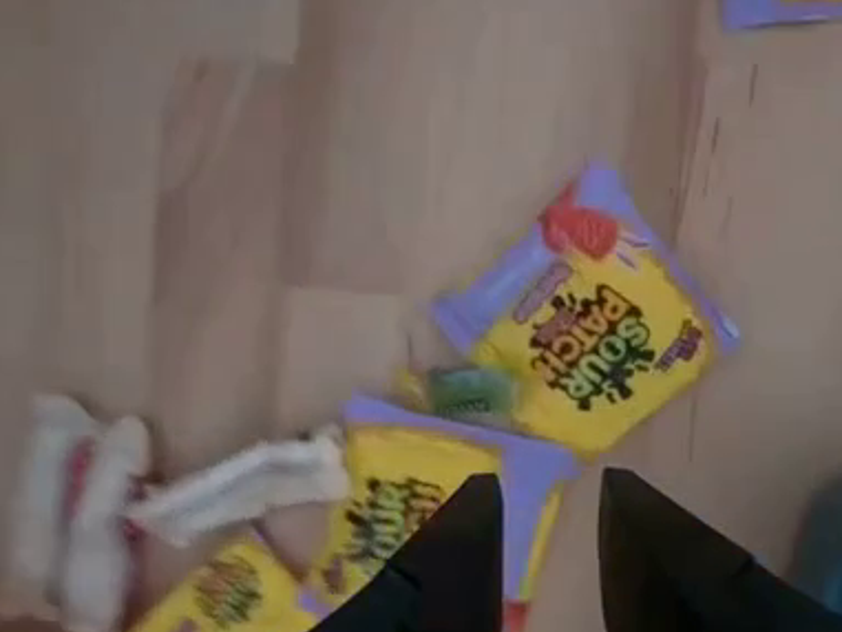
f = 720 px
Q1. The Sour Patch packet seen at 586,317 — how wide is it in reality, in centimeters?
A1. 6.7 centimeters.

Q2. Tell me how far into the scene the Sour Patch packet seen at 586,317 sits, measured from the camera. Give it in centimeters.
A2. 24.0 centimeters.

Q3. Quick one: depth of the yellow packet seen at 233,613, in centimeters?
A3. 24.4 centimeters.

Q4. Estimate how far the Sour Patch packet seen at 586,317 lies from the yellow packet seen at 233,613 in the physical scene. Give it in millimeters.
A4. 156 millimeters.

